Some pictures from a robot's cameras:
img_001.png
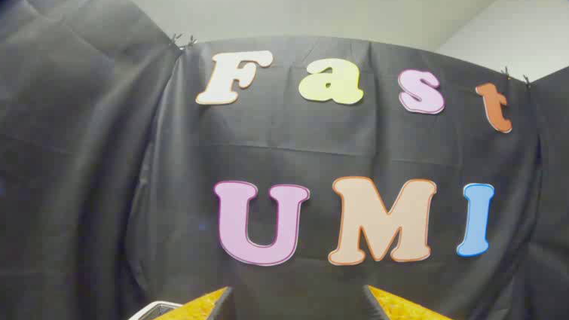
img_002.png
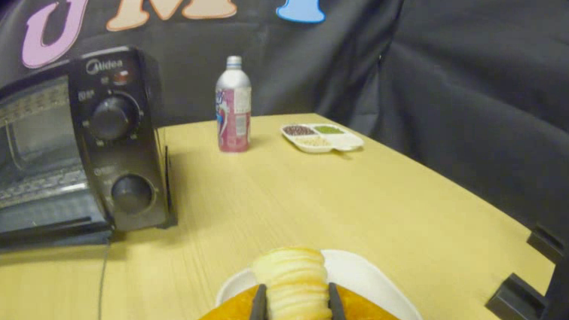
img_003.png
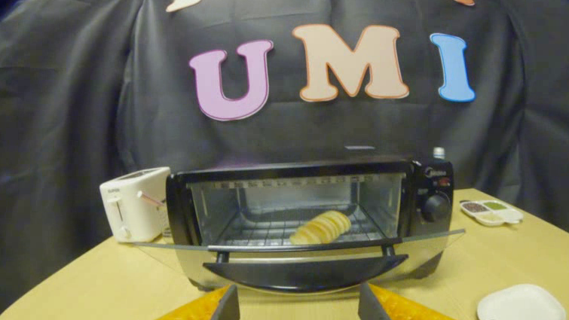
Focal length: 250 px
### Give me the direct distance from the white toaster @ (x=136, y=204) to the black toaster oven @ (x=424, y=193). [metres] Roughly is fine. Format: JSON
{"value_m": 0.52}

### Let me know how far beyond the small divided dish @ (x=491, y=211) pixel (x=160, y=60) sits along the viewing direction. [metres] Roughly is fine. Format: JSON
{"value_m": 0.35}

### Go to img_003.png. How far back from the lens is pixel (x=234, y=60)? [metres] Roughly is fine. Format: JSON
{"value_m": 0.76}

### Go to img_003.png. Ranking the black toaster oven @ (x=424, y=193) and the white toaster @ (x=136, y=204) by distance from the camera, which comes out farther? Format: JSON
{"value": "white toaster"}

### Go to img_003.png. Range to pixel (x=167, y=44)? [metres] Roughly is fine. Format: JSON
{"value_m": 0.76}

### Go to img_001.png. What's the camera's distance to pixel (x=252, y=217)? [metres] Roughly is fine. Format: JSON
{"value_m": 0.73}

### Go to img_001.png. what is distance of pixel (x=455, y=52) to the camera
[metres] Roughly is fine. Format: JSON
{"value_m": 1.70}

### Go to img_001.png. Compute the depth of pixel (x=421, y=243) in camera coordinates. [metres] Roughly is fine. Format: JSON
{"value_m": 0.66}

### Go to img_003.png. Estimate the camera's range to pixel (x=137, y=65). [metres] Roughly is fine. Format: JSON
{"value_m": 0.77}

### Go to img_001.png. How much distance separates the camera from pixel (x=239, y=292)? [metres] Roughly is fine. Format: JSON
{"value_m": 0.67}

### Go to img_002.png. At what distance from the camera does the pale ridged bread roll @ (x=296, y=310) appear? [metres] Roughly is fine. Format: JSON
{"value_m": 0.10}

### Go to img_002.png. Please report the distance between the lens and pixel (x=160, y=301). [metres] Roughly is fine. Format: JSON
{"value_m": 0.15}

